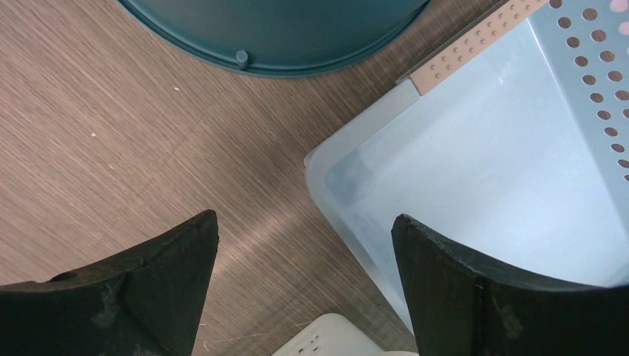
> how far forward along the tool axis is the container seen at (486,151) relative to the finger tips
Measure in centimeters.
9.1
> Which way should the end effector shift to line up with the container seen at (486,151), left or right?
right
